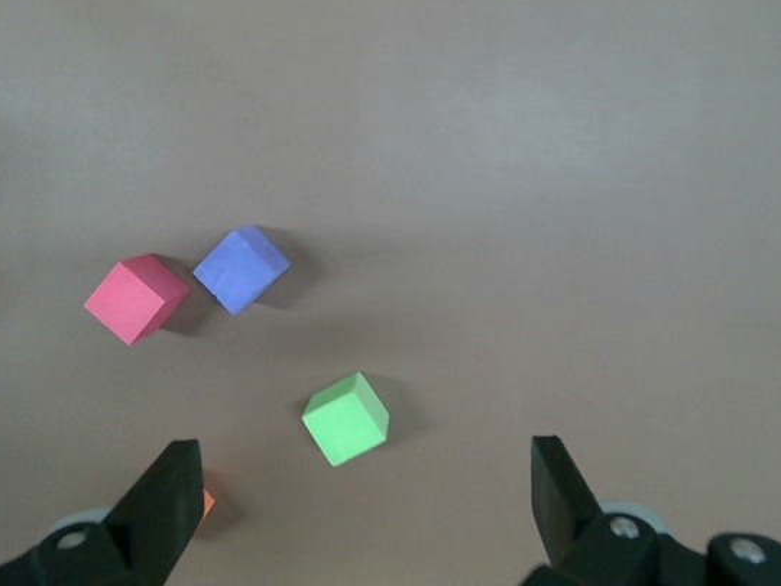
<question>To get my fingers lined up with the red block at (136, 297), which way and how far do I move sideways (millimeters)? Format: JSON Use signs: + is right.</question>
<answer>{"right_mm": -242}</answer>
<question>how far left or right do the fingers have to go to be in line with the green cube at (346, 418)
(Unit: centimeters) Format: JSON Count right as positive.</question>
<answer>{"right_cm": -4.3}</answer>
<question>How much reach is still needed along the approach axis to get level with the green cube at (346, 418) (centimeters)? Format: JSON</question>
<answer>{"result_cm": 36.2}</answer>
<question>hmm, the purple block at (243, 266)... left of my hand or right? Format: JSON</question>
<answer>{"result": "left"}</answer>
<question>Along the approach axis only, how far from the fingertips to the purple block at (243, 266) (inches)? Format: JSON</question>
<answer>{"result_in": 14.5}</answer>
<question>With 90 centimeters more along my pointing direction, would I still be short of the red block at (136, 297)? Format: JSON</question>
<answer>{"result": false}</answer>
